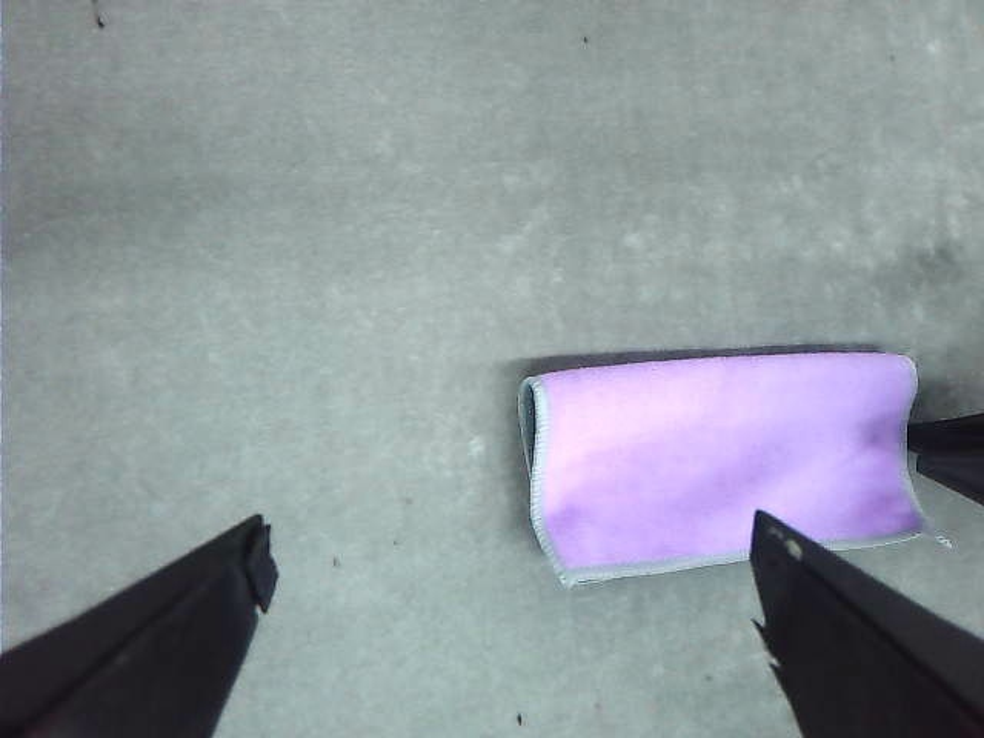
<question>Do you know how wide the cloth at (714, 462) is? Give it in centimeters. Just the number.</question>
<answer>11.6</answer>
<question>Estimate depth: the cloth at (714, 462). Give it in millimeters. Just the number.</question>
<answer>389</answer>
